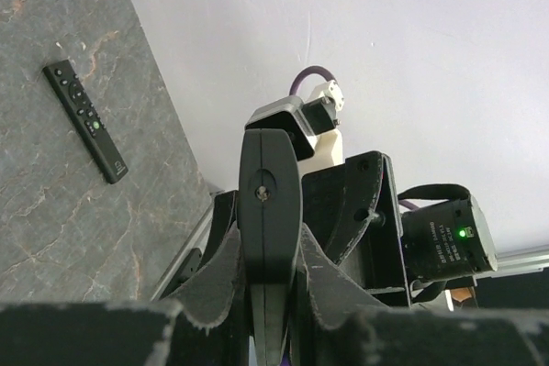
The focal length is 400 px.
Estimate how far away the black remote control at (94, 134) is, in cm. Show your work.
Real span ≈ 15.1 cm
Edges: (54, 63), (120, 179)
Span in the image = √((120 − 54)² + (179 − 63)²) = 133 px
Distance from the camera = focal length × real span ÷ span in the image = 400 × 15.1 ÷ 133 = 45.4 cm
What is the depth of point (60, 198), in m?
0.414
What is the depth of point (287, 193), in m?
0.090
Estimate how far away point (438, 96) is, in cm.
71.7
